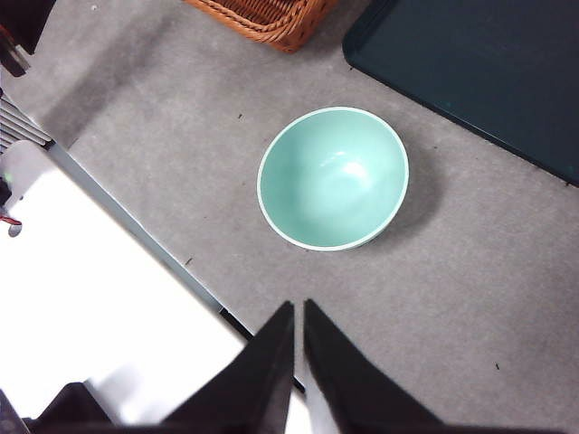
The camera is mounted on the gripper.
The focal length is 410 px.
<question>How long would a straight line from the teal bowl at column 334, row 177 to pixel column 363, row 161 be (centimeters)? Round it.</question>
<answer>3 cm</answer>
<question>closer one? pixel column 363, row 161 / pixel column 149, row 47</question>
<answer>pixel column 363, row 161</answer>
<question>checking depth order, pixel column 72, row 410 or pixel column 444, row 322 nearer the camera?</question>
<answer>pixel column 444, row 322</answer>
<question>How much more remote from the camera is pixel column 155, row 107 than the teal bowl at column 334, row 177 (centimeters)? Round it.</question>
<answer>9 cm</answer>
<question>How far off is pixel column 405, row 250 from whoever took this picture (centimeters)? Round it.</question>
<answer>34 cm</answer>
